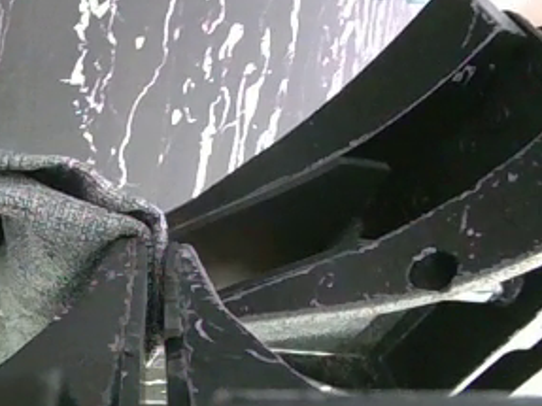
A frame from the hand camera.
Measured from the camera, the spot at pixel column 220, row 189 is 17.2 centimetres away.
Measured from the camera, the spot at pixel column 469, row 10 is 16.9 centimetres away.
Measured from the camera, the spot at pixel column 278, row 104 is 41.4 centimetres away.
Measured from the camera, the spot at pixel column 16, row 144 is 20.7 centimetres away.
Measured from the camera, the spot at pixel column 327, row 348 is 17.0 centimetres away.
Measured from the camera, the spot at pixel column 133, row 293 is 10.8 centimetres away.
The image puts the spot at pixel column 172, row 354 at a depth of 8.9 centimetres.
